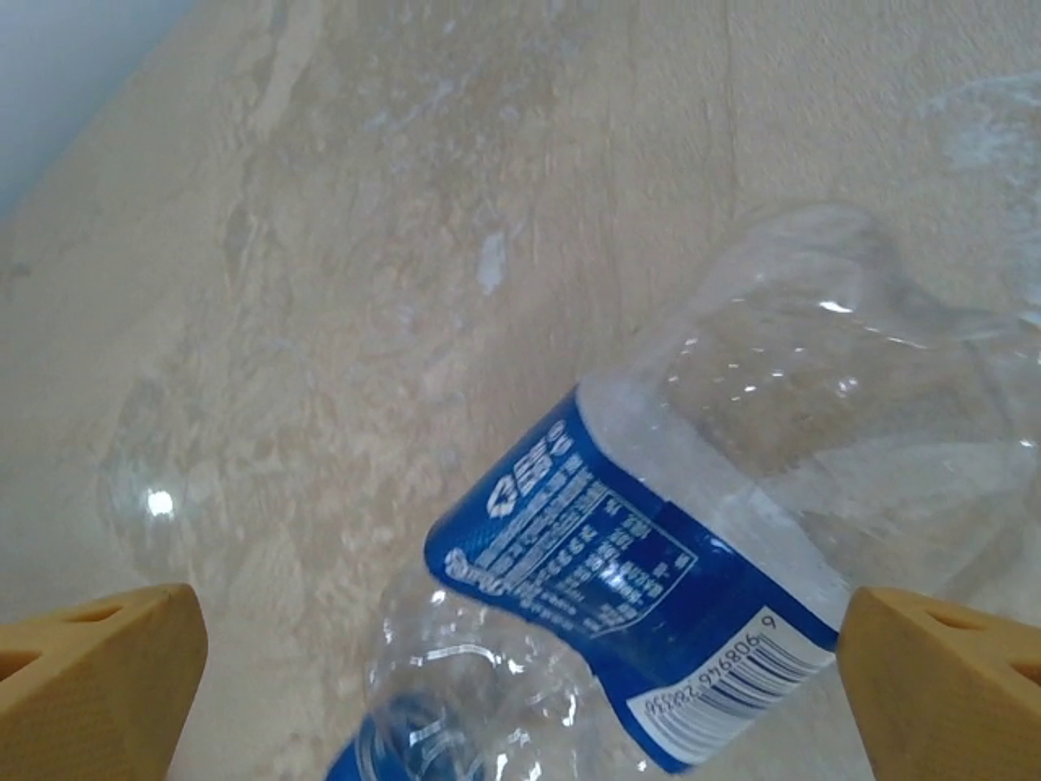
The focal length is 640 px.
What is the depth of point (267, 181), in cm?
20.6
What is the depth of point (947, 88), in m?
0.123
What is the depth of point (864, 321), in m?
0.126
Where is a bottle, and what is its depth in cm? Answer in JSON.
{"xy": [807, 438], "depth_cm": 12.9}
